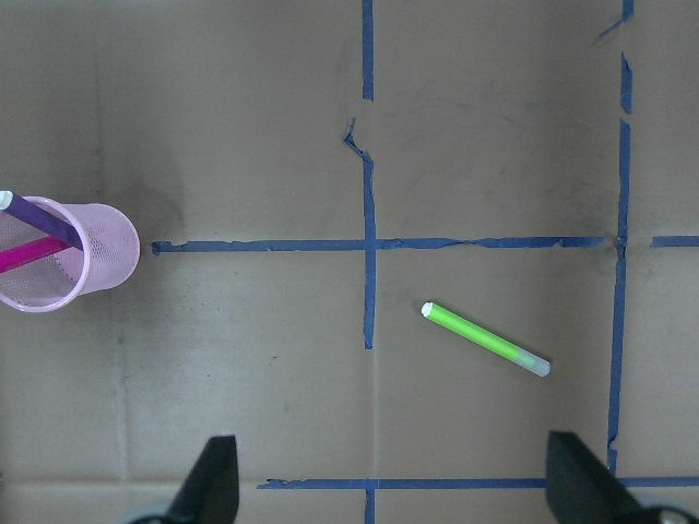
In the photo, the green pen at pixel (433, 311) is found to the right of the gripper.
